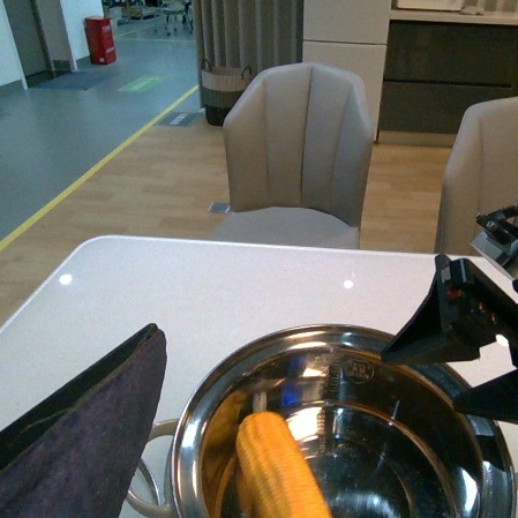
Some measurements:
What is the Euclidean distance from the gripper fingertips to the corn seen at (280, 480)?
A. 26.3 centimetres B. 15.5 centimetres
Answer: A
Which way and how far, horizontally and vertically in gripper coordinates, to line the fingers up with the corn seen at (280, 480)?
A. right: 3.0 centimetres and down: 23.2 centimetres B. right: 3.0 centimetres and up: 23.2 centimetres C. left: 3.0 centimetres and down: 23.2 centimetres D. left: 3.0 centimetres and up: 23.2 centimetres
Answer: C
